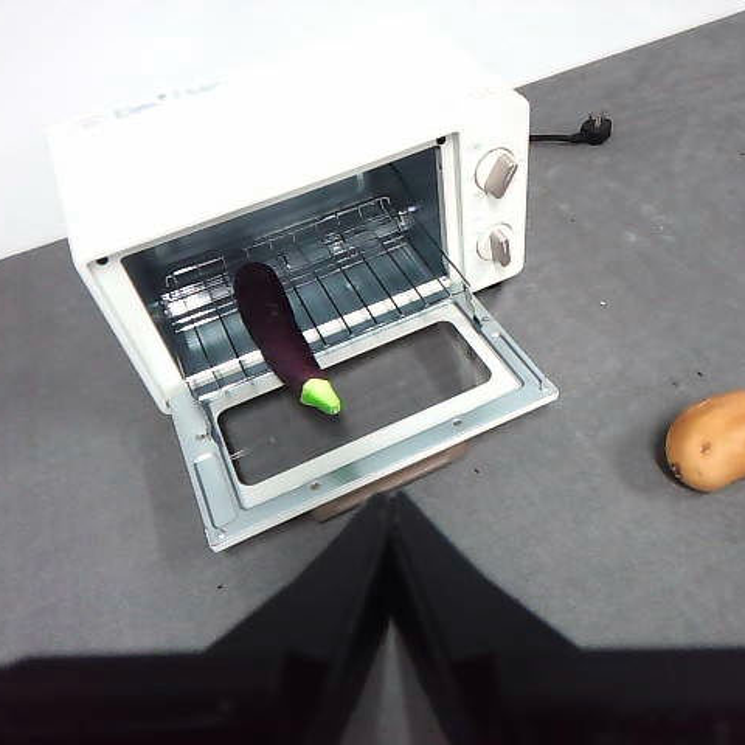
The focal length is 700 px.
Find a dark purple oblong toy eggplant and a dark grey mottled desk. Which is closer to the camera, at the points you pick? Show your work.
Dark purple oblong toy eggplant: at (277, 329), depth ~ 54.8 cm
Dark grey mottled desk: at (22, 404), depth ~ 68.2 cm
Comparison: 54.8 < 68.2
Answer: dark purple oblong toy eggplant
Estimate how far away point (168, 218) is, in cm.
50.0
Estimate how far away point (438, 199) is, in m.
0.597
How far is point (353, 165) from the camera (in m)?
0.520
